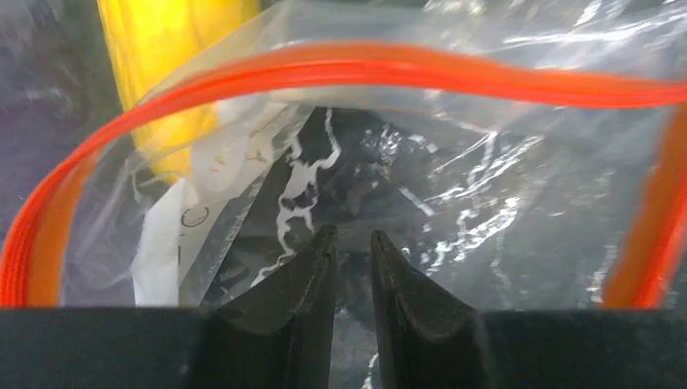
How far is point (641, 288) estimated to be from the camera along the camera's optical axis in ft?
0.549

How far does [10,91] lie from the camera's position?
176 mm

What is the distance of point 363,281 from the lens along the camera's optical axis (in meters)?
0.184

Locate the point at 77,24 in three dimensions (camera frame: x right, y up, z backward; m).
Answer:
(-0.104, 0.066, -0.164)

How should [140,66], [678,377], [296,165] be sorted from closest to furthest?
[678,377]
[140,66]
[296,165]

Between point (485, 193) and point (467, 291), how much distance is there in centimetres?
4.5

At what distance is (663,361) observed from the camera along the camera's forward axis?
0.100 feet

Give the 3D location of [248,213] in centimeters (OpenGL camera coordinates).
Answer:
(-4.0, -0.8, -18.0)

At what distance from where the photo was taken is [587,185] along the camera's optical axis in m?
0.163

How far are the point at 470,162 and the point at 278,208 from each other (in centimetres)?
8.1

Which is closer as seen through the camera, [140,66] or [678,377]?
[678,377]

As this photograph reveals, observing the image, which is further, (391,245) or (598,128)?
(598,128)

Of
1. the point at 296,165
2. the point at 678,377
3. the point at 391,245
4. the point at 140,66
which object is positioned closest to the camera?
the point at 678,377

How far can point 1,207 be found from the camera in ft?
0.626

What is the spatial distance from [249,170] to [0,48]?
111 millimetres

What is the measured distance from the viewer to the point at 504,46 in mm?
151

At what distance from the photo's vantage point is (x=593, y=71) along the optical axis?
150 mm

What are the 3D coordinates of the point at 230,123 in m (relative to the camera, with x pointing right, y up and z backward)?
(-0.044, 0.027, -0.163)

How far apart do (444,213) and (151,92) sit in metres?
0.120

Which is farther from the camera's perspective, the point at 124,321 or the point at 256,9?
the point at 256,9

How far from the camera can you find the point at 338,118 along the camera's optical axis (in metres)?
0.165

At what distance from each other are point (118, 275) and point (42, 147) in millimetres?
63
